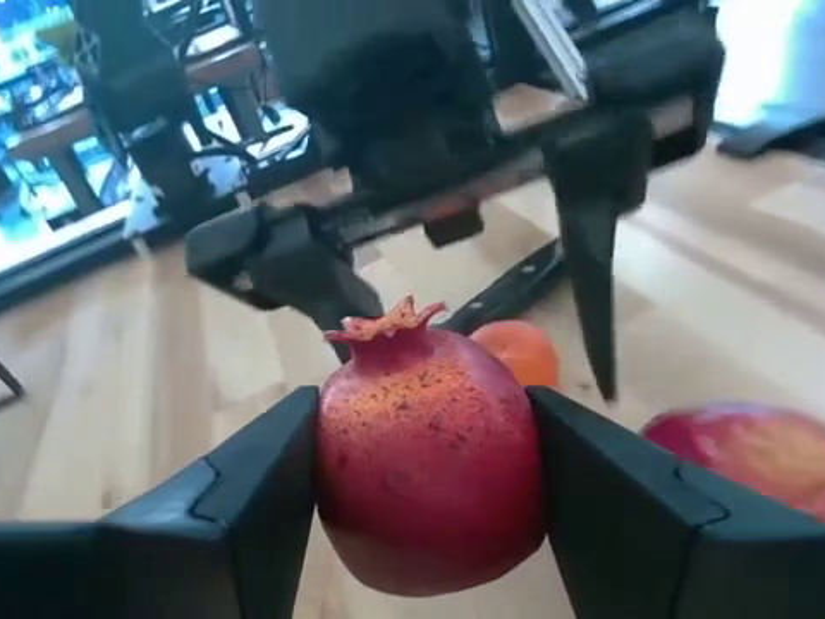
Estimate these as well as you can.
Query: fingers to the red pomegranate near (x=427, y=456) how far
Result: 0.9 inches
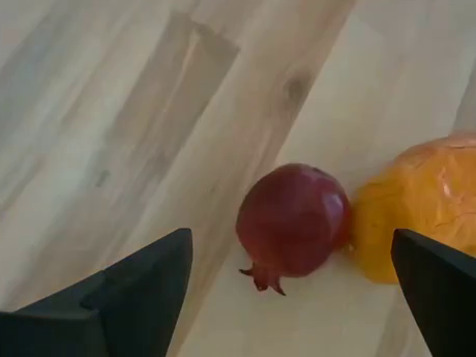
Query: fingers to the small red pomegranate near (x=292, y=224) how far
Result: 0.7 inches
